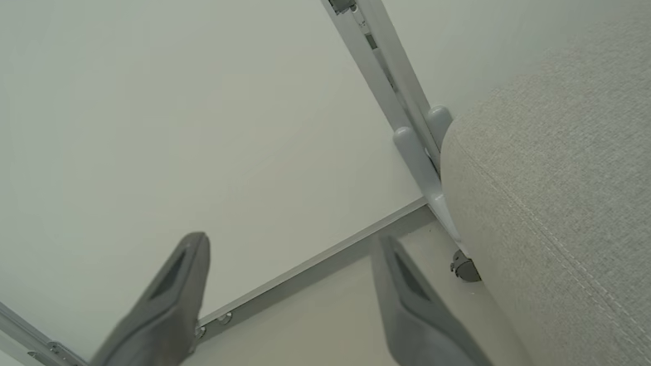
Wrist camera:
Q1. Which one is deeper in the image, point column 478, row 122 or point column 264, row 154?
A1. point column 264, row 154

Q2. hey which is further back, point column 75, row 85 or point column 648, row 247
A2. point column 75, row 85

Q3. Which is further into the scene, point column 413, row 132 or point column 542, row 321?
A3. point column 413, row 132

